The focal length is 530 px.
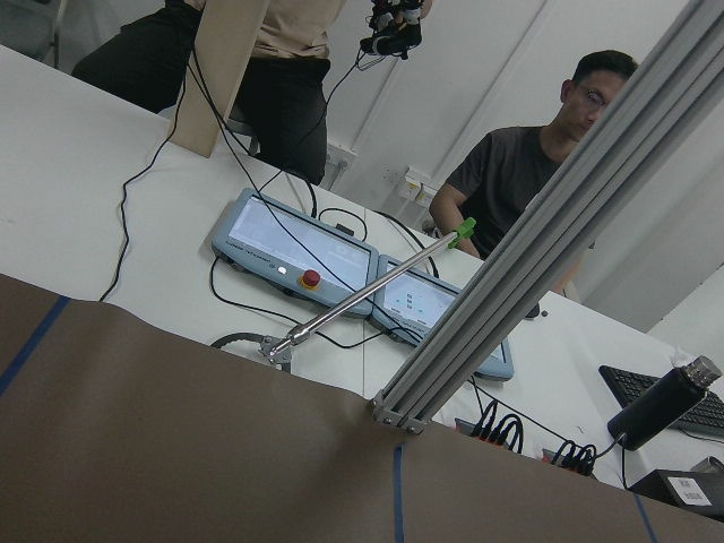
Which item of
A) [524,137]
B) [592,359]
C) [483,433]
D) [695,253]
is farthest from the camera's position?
[695,253]

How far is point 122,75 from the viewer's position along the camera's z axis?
3.755 feet

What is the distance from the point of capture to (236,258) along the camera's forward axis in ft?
2.802

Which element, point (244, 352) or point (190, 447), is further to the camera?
point (244, 352)

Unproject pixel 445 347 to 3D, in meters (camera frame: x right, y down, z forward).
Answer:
(0.088, 0.078, 0.559)

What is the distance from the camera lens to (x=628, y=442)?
1018 mm

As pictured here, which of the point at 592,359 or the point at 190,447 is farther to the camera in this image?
the point at 592,359

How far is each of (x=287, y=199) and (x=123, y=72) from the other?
1.501ft

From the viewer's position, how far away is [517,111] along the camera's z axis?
2.382m

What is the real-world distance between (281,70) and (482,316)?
1.061m

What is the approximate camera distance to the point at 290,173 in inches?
47.86

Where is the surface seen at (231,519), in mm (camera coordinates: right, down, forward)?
(-115, 216, 463)

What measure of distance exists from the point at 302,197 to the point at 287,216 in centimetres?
15.5

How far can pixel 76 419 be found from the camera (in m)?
0.464

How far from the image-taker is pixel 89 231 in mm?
788

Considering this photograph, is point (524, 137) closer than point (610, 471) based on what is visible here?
No

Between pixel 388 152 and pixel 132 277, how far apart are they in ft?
6.139

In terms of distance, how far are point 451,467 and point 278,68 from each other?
1.105m

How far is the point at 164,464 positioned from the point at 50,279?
35.9 cm

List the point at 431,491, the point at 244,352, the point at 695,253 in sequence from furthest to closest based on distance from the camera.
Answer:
the point at 695,253, the point at 244,352, the point at 431,491

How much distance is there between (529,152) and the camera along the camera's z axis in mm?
1647

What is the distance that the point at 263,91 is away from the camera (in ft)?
4.397

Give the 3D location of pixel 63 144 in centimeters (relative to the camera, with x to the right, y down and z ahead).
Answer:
(-51.7, -22.6, 90.8)
